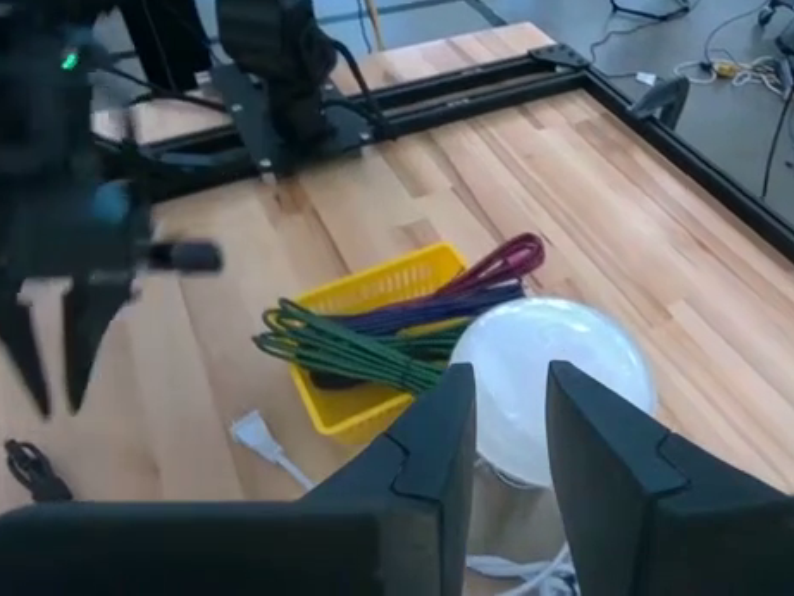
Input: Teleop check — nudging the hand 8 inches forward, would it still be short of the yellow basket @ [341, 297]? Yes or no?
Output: yes
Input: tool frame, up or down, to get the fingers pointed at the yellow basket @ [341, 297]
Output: down
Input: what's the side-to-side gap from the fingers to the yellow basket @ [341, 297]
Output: left 4.1 inches
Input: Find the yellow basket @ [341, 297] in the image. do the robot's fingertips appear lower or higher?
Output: lower
